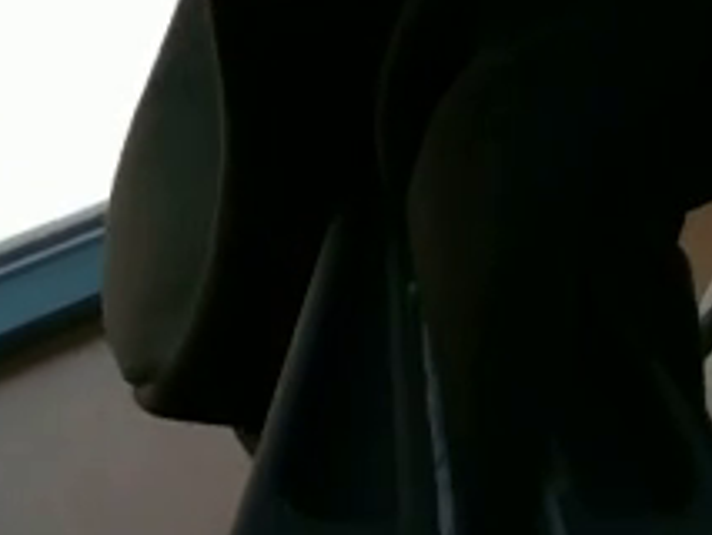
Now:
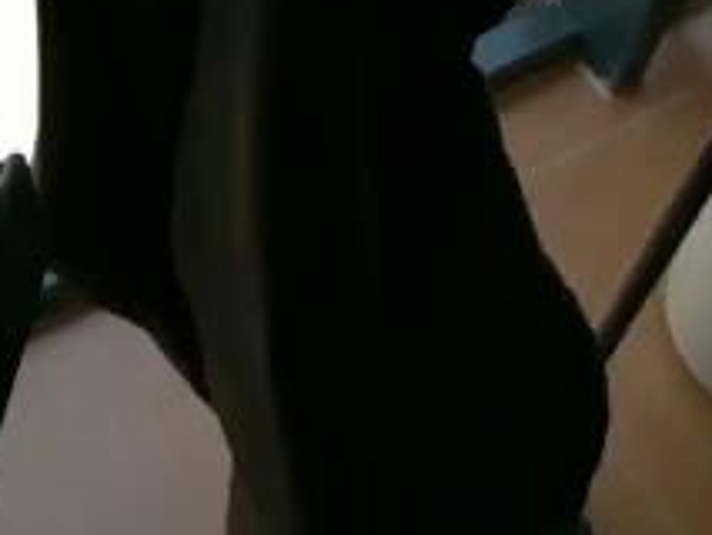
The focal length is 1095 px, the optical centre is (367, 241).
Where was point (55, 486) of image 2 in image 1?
[67, 511]
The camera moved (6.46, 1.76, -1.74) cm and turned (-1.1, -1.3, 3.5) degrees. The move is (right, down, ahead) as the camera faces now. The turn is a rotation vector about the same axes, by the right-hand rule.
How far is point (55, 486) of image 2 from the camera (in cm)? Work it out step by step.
Match in image 1: (67, 511)
Lens distortion: small
With the camera's turn undone = (67, 511) rotated by (1.1, 1.3, -3.5) degrees = (111, 504)
Parallax in x = 111 - 55 = 56 px
Pixels from centre = 111 - 367 = -256 px
Depth = (focal length × move right - pixels from centre × move ahead) / parallax = (1095 × 6.46 - (-256) × (-1.74)) / 56 = (7073.7 - 445.44) / 56 = 6628.26 / 56 = 118.4 cm
